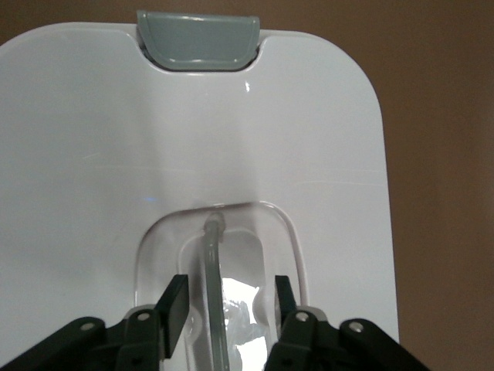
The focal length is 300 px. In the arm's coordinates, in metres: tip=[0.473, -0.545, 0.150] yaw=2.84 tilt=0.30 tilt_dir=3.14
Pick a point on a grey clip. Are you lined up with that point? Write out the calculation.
Grey clip: pixel (181, 42)
Going straight down, the gripper lands at: (229, 299)
Offset right in the picture ≈ -0.024 m
Offset up in the picture ≈ 0.138 m
Picture right, in the arm's axes = (cos(yaw), sin(yaw)) = (cos(2.84), sin(2.84)) = (-0.955, 0.297)
Picture up, in the arm's axes = (-sin(yaw), cos(yaw)) = (-0.297, -0.955)
Move = offset right · picture right + offset up · picture up = -0.024 · (-0.955, 0.297) + 0.138 · (-0.297, -0.955) = (-0.018, -0.139) m
Goal = tip + move = (0.473, -0.545) + (-0.018, -0.139) = (0.455, -0.684) m
Length of the move = √((-0.018)² + (-0.139)²) = 0.140 m
Lined up (within 0.02 m)? 0.140 ≥ 0.02, so no
